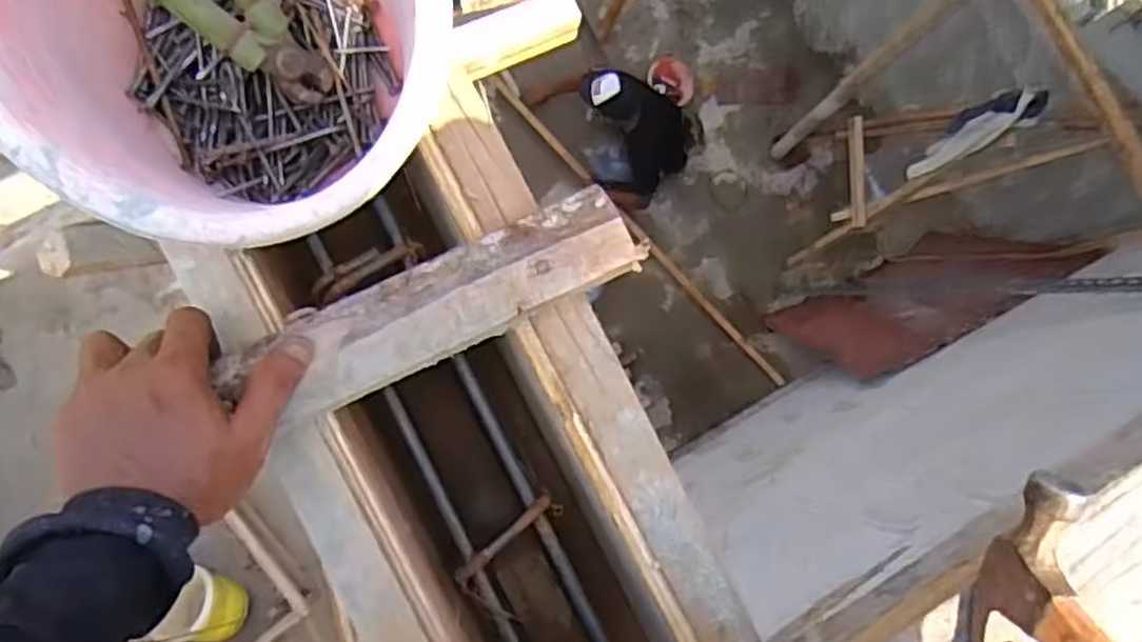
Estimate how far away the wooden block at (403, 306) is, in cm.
46.9
